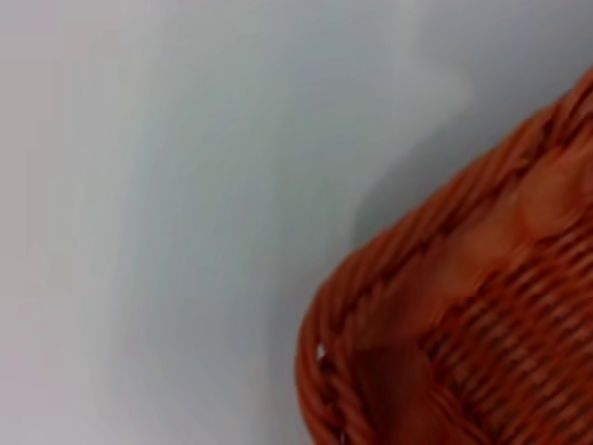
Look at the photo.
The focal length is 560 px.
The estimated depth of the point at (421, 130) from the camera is 25.8 cm.
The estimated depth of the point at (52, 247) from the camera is 20.2 cm.
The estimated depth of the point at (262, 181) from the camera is 22.9 cm.
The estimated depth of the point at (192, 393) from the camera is 20.1 cm.
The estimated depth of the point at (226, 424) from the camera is 20.1 cm.
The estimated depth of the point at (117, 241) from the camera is 20.8 cm.
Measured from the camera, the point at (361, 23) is 26.8 cm away.
